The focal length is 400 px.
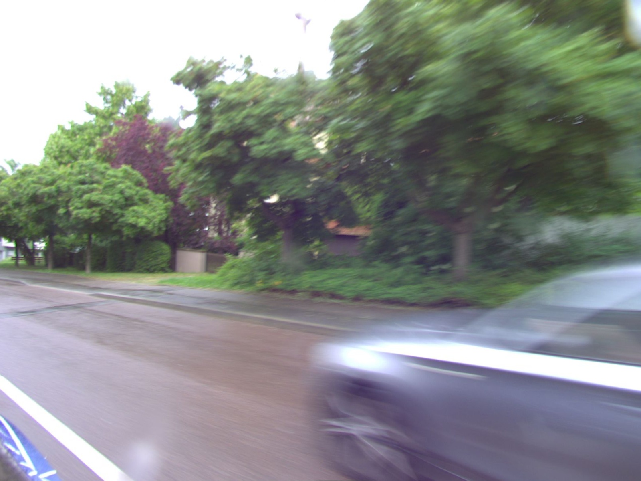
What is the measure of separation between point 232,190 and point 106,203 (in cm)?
960

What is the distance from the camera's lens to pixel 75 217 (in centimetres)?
1676

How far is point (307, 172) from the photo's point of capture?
11.7m

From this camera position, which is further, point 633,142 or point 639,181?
point 639,181

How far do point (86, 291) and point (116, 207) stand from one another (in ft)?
22.9

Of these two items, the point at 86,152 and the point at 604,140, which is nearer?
the point at 604,140

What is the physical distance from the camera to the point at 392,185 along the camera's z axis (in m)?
11.8

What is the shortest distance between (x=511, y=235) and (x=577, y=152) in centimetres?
423

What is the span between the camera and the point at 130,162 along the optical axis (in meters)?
20.7

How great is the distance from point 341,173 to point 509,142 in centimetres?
564

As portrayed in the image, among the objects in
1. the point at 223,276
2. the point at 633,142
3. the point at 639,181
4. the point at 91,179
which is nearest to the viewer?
the point at 633,142

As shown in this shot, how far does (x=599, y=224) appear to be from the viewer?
9.21 metres

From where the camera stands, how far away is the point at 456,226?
9536mm

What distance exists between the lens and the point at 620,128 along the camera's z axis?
5.88 m

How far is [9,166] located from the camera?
2916 centimetres

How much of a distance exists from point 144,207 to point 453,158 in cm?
1709

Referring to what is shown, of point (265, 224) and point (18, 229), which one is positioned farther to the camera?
point (18, 229)

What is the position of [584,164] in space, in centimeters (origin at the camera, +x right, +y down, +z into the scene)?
(477, -133, 707)

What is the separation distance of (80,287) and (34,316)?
21.0 feet

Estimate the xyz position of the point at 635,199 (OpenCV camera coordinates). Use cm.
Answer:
(664, -85, 823)

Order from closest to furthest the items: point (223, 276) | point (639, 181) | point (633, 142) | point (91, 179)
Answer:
point (633, 142) → point (639, 181) → point (223, 276) → point (91, 179)

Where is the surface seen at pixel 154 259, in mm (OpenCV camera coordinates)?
(-8316, 943, 20324)

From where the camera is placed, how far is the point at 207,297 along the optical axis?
33.4 feet
